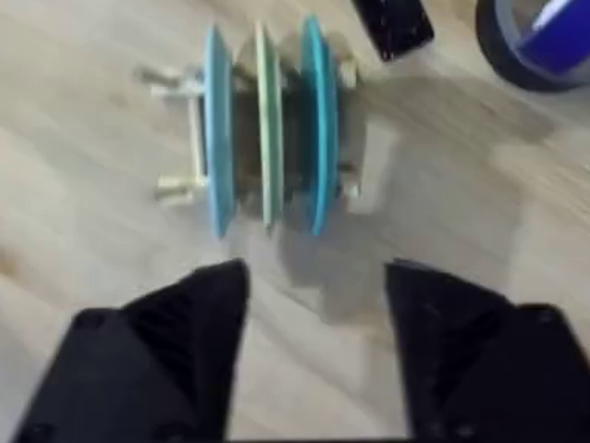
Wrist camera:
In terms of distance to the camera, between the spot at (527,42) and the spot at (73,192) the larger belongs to the spot at (73,192).
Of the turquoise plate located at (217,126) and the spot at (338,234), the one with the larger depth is the spot at (338,234).
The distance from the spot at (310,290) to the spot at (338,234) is 4 centimeters.
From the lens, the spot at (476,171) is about 36 centimeters away.
